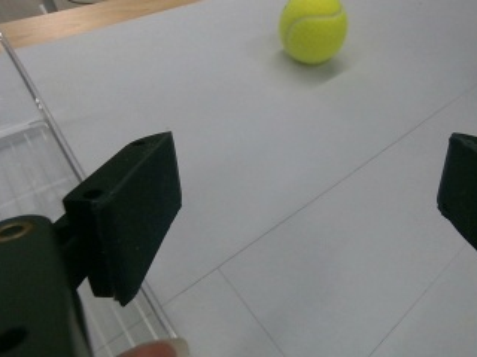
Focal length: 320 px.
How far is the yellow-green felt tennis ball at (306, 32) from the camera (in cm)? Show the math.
True span ≈ 6.3 cm
Edges: (279, 32), (346, 32)
Span in the image = 346 - 279 = 67 px
Depth = focal length * true span / span in the image = 320 * 6.3 / 67 = 30.1 cm
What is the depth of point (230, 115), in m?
0.27
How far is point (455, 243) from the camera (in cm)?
22.0
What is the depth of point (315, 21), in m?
0.29
